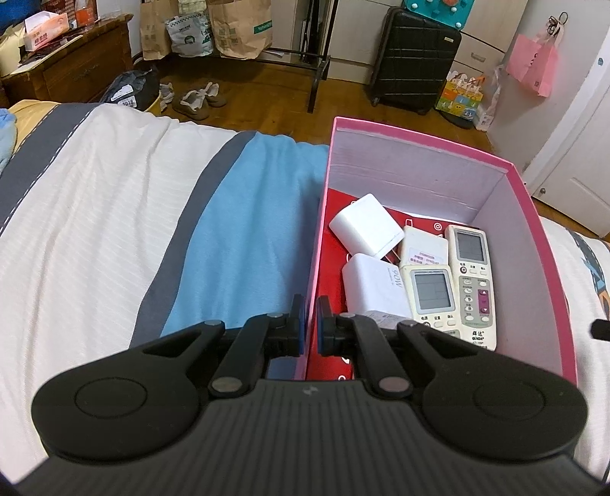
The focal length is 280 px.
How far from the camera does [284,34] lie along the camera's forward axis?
1.272 meters

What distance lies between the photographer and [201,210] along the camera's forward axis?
0.955 ft

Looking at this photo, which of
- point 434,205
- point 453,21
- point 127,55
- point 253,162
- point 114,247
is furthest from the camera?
point 453,21

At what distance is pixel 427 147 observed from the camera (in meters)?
0.253

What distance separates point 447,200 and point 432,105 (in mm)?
1298

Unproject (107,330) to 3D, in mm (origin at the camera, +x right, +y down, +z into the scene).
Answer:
(-184, 86, 204)

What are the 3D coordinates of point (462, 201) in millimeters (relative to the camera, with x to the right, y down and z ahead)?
(180, -41, 297)

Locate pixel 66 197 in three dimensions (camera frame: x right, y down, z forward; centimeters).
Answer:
(-32.1, -5.2, 27.4)

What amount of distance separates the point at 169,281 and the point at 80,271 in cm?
11.1

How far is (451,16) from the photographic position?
0.879 metres

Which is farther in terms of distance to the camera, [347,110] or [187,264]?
[347,110]

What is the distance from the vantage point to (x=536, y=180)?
1.062 m

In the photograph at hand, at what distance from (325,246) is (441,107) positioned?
1556 mm

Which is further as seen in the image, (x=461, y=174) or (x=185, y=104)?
(x=185, y=104)

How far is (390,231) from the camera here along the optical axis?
0.829 feet

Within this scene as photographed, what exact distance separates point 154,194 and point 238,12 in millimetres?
1092

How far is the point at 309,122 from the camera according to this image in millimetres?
1152

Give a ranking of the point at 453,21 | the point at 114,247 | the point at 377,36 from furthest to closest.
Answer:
the point at 377,36, the point at 453,21, the point at 114,247

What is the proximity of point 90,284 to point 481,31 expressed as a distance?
6.036ft

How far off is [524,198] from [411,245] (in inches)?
5.26

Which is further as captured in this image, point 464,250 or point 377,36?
point 377,36

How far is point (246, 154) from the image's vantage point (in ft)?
1.160

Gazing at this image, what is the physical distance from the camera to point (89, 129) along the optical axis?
34.5cm
